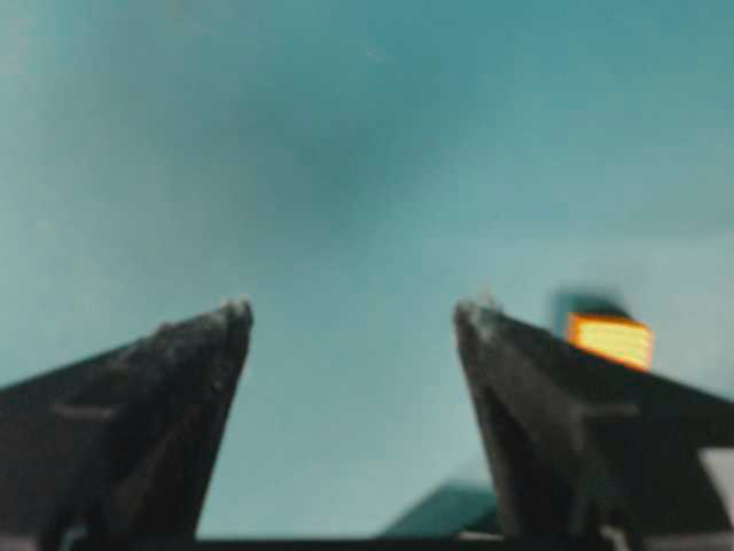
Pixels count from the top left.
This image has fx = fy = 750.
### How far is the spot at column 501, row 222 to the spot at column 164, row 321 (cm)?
14.9 centimetres

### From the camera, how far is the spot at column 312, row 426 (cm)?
31.7 centimetres

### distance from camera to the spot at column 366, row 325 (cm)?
31.1 centimetres

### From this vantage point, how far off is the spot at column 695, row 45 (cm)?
28.7 centimetres

